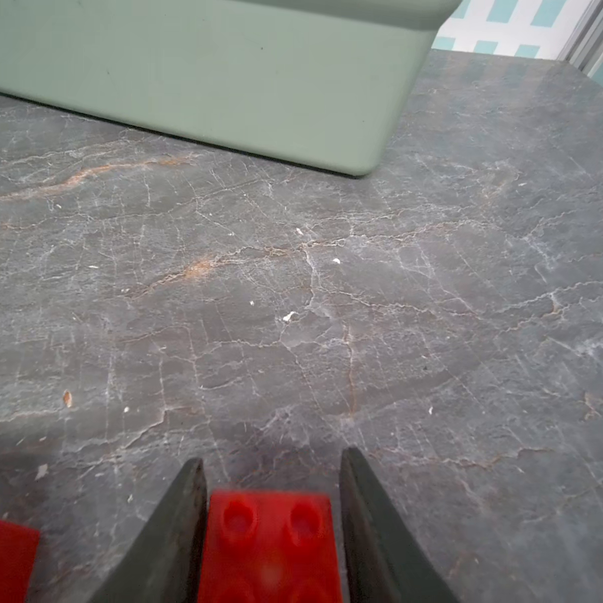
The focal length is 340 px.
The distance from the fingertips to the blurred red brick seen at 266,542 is 1 in.
